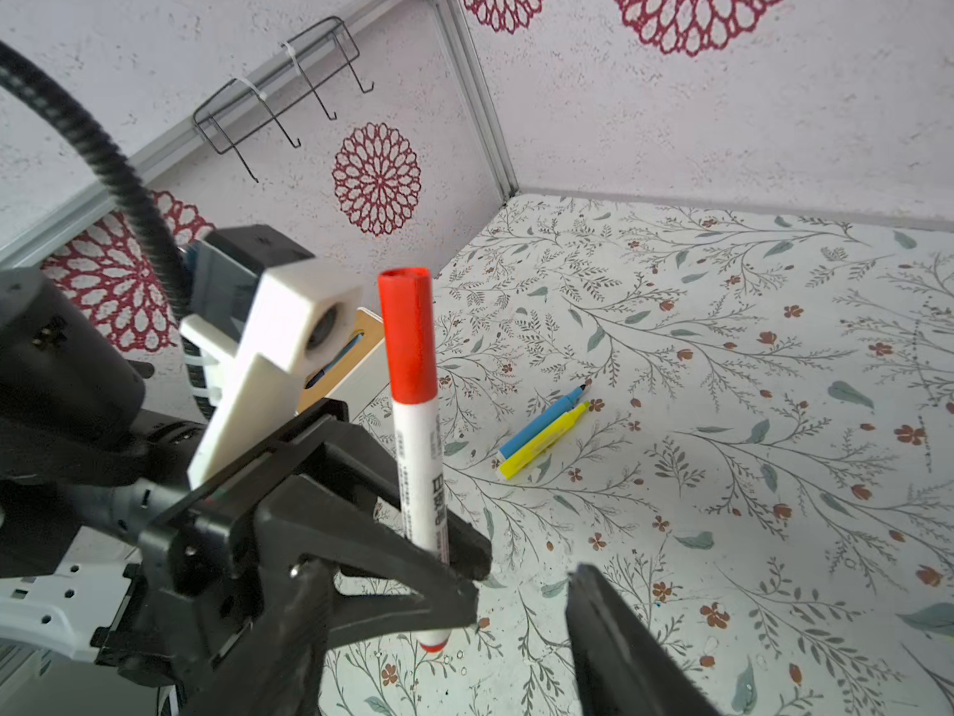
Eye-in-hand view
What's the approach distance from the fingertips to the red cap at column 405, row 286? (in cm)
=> 5.0 cm
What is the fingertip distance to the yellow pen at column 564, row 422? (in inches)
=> 14.6 in
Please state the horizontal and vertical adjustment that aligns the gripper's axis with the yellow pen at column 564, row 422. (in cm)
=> right by 12.5 cm and down by 17.9 cm
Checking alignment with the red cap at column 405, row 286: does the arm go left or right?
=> left
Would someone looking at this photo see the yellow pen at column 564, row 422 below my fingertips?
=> no
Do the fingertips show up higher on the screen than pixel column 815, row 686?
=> yes
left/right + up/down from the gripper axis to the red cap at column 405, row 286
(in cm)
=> left by 1.1 cm and up by 4.9 cm
